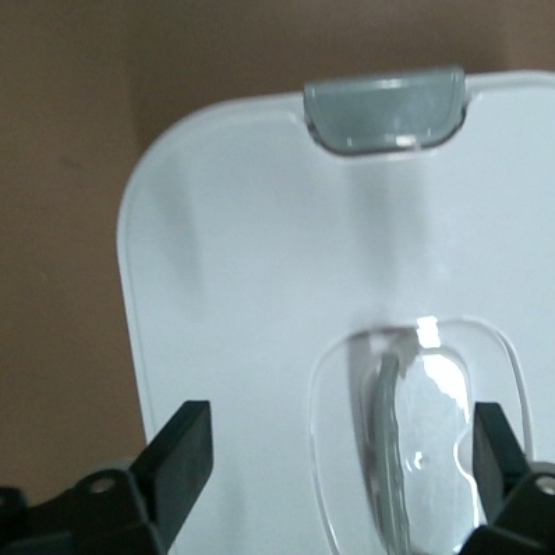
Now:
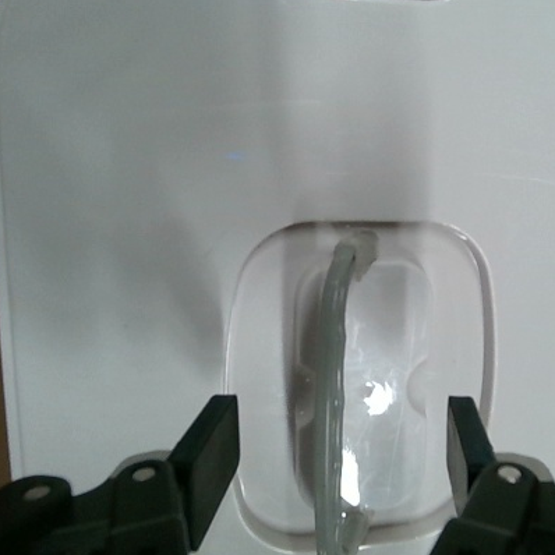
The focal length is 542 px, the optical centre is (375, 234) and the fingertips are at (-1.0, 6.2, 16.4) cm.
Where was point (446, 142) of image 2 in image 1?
[464, 255]
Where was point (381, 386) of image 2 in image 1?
[436, 455]
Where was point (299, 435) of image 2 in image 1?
[375, 498]
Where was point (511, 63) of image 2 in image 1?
[508, 183]
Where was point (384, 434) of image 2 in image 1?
[444, 493]
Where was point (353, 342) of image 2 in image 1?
[408, 421]
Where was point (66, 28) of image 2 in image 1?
[170, 215]
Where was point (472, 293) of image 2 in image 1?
[504, 372]
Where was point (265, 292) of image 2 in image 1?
[336, 389]
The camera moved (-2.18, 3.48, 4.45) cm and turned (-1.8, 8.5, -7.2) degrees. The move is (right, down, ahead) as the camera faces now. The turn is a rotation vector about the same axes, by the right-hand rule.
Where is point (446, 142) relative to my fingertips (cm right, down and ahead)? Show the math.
Same point in image 1: (464, 255)
Lens distortion: small
Without the rotation = (464, 255) rotated by (1.8, -8.5, 7.2) degrees = (381, 244)
Shift in y = 244 − 142 = 102 px
Pixels from centre = 244 − 234 = 10 px
Depth = (focal length × move down − pixels from centre × move ahead) / shift = (542 × 3.48 − 10 × 4.45) / 102 = (1886.16 − 44.5) / 102 = 1841.66 / 102 = 18.1 cm
Right of the camera = (x − centre x) × depth / focal length = (446 − 375) × 18.1 / 542 = 2.4 cm
Down from the camera = (y − centre y) × depth / focal length = (142 − 234) × 18.1 / 542 = -3.1 cm
Offset = (right, down, depth) − fingertips = (2.4, -3.1, 18.1) − (-1.0, 6.2, 16.4) = (3.4, -9.3, 1.7) cm
Between the fingers? no
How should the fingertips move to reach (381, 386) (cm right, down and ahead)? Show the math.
Same point in image 1: (436, 455)
Lens distortion: small
Without the rotation = (436, 455) rotated by (1.8, -8.5, 7.2) degrees = (329, 436)
Shift in x = 329 − 381 = -52 px
Pixels from centre = 329 − 375 = -46 px
Depth = (focal length × move right − pixels from centre × move ahead) / shift = (542 × (-2.18) − (-46) × 4.45) / (-52) = (-1181.56 − (-204.7)) / (-52) = -976.86 / (-52) = 18.8 cm
Right of the camera = (x − centre x) × depth / focal length = (381 − 375) × 18.8 / 542 = 0.2 cm
Down from the camera = (y − centre y) × depth / focal length = (386 − 234) × 18.8 / 542 = 5.3 cm
Offset = (right, down, depth) − fingertips = (0.2, 5.3, 18.8) − (-1.0, 6.2, 16.4) = (1.2, -0.9, 2.4) cm
Between the fingers? no
